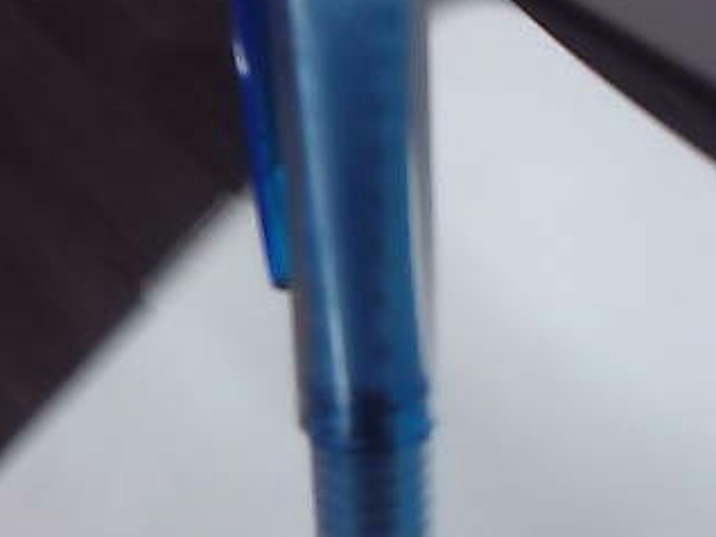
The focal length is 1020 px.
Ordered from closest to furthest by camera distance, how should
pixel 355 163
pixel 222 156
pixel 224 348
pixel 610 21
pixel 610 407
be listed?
1. pixel 355 163
2. pixel 610 407
3. pixel 224 348
4. pixel 610 21
5. pixel 222 156

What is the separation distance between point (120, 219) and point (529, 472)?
4.592 ft

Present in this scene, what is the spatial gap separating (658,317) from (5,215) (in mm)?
1630

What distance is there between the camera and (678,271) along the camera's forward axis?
0.49m

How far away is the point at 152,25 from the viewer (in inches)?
78.38

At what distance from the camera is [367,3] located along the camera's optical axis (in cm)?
8.2

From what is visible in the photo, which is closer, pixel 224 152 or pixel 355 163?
pixel 355 163

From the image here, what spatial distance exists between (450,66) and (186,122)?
1.27 metres

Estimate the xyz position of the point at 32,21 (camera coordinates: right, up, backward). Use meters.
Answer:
(-0.637, 0.487, -2.166)

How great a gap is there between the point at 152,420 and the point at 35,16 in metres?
1.76

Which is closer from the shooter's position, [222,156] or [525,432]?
[525,432]

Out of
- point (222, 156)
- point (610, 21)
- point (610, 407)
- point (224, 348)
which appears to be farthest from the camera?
point (222, 156)

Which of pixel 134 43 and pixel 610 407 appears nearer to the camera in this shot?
pixel 610 407

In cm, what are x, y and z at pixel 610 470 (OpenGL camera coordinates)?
(11.5, -9.2, -45.6)

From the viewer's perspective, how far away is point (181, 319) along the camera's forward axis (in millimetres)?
613

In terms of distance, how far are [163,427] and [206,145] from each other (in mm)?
1234

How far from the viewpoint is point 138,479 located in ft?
1.88

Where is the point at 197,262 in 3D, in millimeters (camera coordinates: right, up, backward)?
(-94, 3, -627)

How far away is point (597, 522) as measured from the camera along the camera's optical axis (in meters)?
0.45

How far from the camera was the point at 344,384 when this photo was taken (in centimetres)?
8.9

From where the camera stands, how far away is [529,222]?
1.764 ft

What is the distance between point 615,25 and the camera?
1333mm
